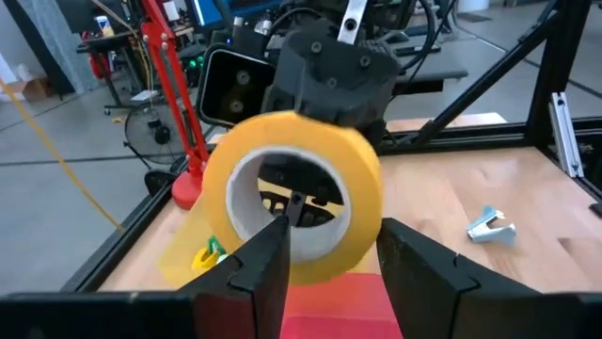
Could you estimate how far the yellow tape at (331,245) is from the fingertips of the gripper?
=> 8 millimetres
